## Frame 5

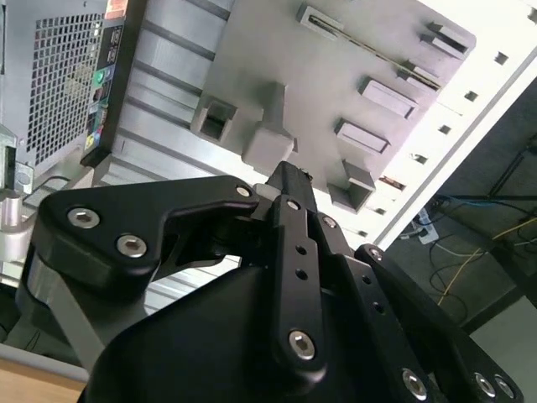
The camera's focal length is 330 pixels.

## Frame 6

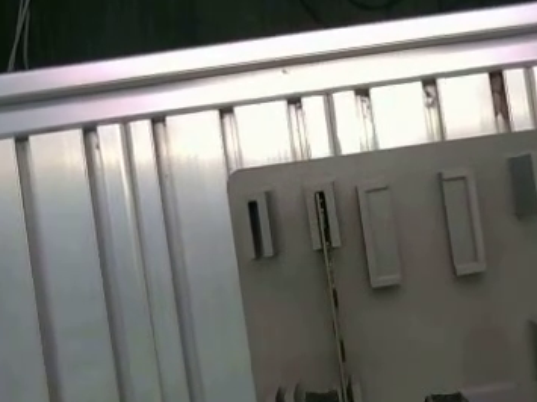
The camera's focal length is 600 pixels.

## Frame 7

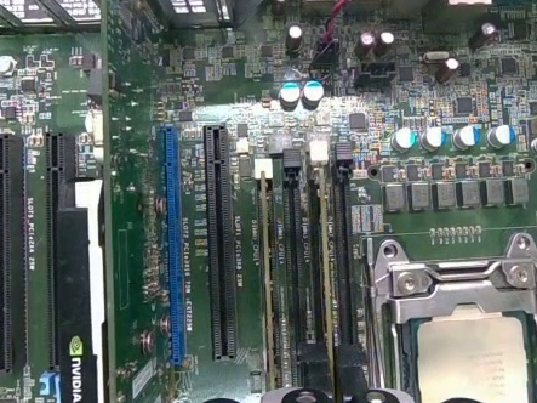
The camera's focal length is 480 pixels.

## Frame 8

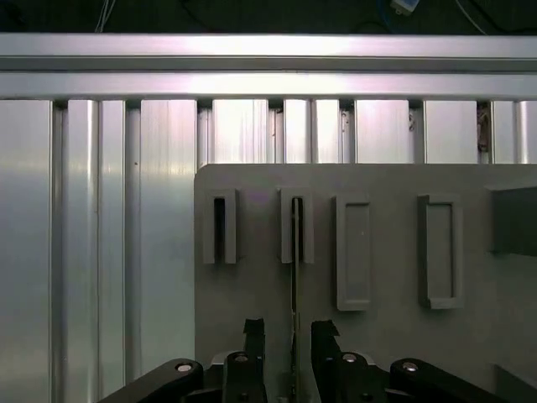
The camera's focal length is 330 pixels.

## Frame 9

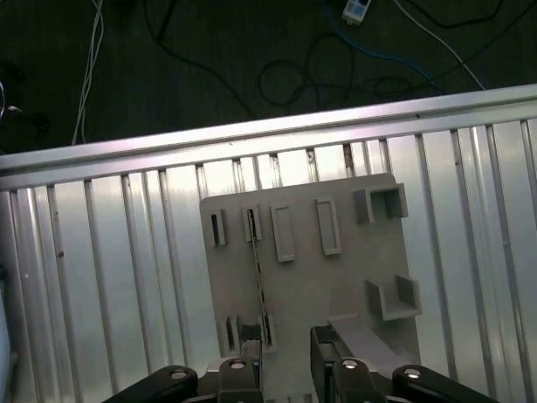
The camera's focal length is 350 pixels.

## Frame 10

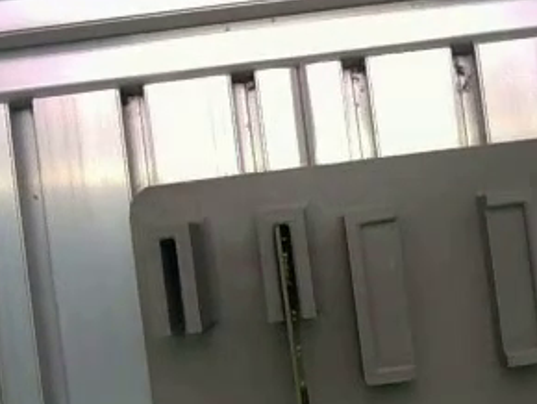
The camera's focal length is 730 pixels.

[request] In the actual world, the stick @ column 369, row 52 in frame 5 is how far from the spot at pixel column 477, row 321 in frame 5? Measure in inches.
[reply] About 72.6 inches.
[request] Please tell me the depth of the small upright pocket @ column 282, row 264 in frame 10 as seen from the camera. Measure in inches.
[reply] Around 9.1 inches.
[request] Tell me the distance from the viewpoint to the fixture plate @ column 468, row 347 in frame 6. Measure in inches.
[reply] 12.9 inches.
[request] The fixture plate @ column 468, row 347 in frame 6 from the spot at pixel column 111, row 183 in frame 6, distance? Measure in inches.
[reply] approx 8.9 inches
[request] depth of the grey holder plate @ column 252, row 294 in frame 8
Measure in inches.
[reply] The camera is 6.9 inches from the grey holder plate @ column 252, row 294 in frame 8.
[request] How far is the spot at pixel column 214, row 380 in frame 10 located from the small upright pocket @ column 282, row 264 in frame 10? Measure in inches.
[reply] It comes to 2.0 inches.
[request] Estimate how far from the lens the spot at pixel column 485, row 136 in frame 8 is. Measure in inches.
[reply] Close to 7.5 inches.
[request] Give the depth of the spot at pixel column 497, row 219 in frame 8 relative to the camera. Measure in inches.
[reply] Estimated at 6.8 inches.
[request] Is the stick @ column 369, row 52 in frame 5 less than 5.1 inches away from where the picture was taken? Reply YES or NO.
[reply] NO
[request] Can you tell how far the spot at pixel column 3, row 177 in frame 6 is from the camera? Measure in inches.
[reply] Its depth is about 14.5 inches.
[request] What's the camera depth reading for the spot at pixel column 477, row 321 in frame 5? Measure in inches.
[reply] It's about 66.1 inches away.
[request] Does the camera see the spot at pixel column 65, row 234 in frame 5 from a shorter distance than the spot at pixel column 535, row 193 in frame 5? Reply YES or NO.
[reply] YES
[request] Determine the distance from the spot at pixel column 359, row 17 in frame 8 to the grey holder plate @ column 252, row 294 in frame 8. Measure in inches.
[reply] They're about 43.8 inches apart.
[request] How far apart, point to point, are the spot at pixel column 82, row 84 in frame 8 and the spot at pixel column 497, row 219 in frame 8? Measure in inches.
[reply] Estimated: 9.3 inches.
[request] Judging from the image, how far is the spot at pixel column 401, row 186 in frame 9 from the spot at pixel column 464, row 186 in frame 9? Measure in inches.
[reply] The distance is about 4.1 inches.
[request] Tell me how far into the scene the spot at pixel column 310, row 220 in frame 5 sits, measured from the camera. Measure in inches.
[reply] Approximately 5.0 inches.
